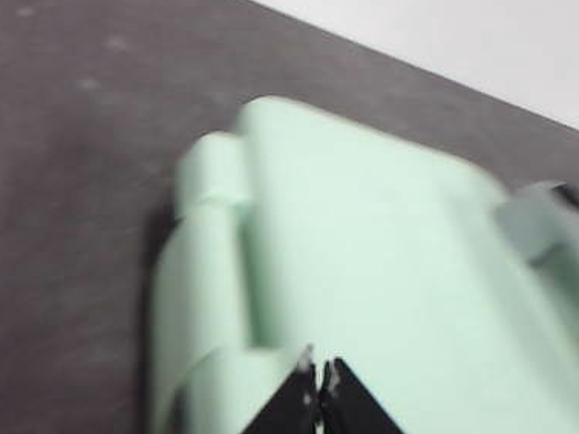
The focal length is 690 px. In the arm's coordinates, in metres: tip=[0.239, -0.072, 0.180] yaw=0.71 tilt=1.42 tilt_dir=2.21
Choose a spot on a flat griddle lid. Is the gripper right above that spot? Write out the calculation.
Flat griddle lid: at (432, 355)
Where the gripper would land: below the picture
Gap right in the picture ≈ 0.071 m
Gap up in the picture ≈ 0.101 m
Picture right, in the arm's axes = (cos(yaw), sin(yaw)) = (cos(0.71), sin(0.71)) = (0.758, 0.652)
Picture up, in the arm's axes = (-sin(yaw), cos(yaw)) = (-0.652, 0.758)
Move = gap right × picture right + gap up × picture up = 0.071 × (0.758, 0.652) + 0.101 × (-0.652, 0.758) = (-0.012, 0.123) m
Goal = tip + move = (0.239, -0.072) + (-0.012, 0.123) = (0.227, 0.051) m
Distance to move = √((-0.012)² + 0.123²) = 0.124 m
Lined up (within 0.02 m)? 0.124 ≥ 0.02, so no
